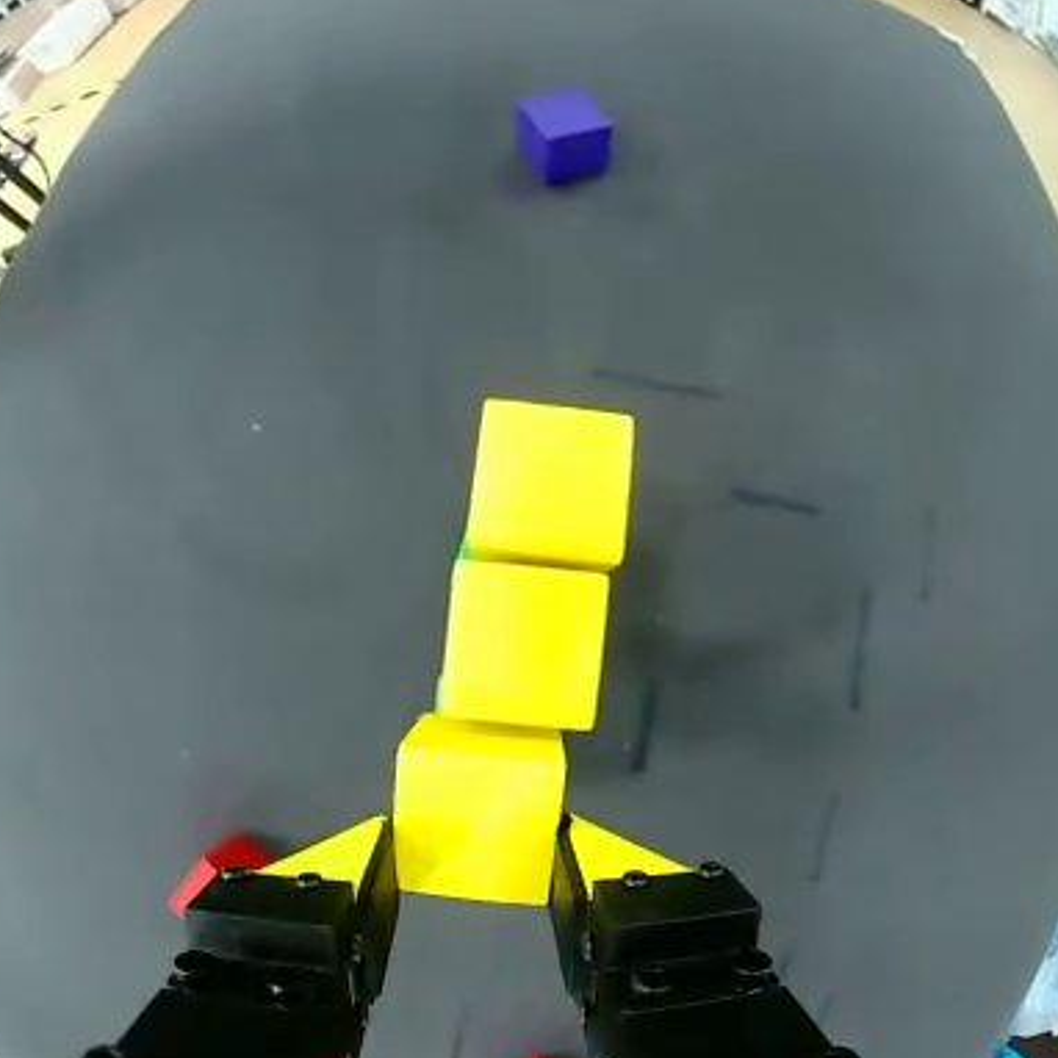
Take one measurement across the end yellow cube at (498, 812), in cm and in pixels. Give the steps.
Actual size ≈ 3.0 cm
Edges: (394, 800), (559, 820)
Size in pixels = √((559 - 394)² + (820 - 800)²) = 166 px
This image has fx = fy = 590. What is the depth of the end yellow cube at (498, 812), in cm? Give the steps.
Distance = focal length × actual size / size in pixels = 590 × 3.0 / 166 = 10.7 cm
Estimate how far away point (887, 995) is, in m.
0.185
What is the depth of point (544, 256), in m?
0.200
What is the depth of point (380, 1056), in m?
0.196
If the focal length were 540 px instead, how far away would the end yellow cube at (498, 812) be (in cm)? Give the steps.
Distance = focal length × actual size / size in pixels = 540 × 3.0 / 166 = 9.8 cm
